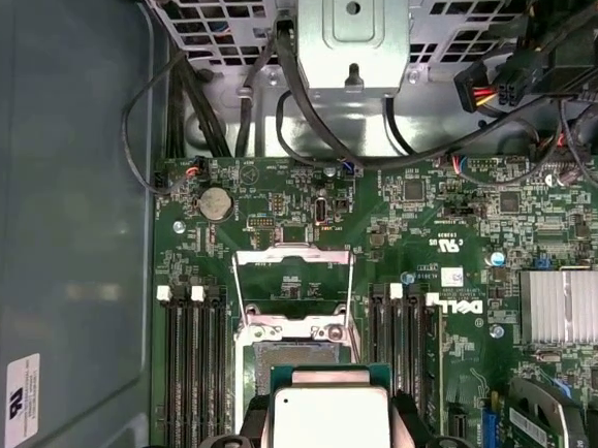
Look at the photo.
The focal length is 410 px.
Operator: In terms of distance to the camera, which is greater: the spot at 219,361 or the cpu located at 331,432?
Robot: the spot at 219,361
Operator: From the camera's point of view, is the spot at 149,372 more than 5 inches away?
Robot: yep
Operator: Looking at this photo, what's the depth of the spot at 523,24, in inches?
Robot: 6.8 inches
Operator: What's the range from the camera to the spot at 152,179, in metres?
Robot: 0.257 metres
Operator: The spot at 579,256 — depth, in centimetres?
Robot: 24.6 centimetres
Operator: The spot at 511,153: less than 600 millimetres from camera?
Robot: yep
